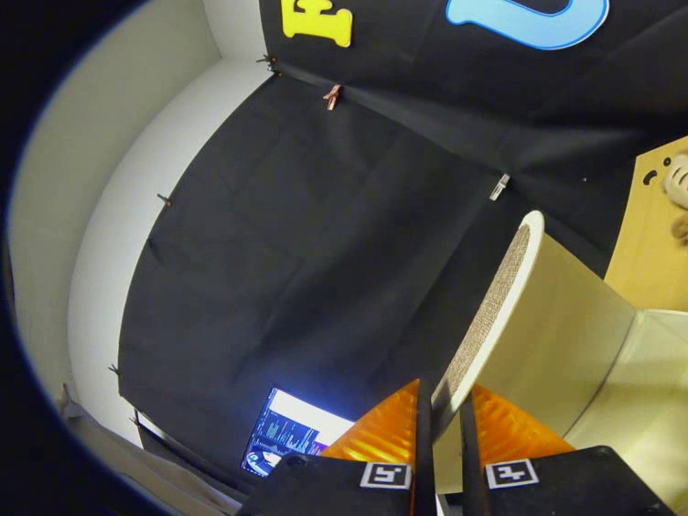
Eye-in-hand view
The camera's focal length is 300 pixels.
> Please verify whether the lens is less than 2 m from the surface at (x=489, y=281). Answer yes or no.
yes
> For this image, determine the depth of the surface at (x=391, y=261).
roughly 0.94 m
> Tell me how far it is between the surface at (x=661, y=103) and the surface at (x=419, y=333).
roughly 1.01 m
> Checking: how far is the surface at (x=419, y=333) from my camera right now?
roughly 0.88 m
